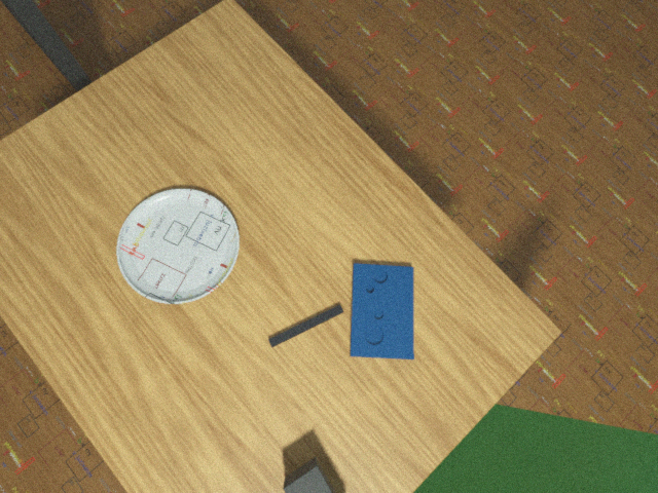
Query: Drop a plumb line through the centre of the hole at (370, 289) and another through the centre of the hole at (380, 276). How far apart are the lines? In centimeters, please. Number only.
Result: 3.1
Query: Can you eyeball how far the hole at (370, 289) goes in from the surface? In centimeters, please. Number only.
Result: 0.8
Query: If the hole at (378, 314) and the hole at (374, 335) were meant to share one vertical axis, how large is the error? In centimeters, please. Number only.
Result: 3.7
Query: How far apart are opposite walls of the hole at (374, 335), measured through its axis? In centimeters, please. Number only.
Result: 3.5
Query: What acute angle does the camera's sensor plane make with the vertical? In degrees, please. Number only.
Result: 74
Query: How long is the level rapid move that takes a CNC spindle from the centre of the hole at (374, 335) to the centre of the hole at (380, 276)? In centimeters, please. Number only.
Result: 10.8
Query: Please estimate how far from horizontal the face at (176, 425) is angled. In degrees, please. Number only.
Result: 0
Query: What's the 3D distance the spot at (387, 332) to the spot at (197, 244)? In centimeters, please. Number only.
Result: 38.3
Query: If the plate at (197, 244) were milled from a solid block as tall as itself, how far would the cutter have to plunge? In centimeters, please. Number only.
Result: 1.4
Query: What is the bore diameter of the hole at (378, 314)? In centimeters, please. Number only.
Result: 1.8
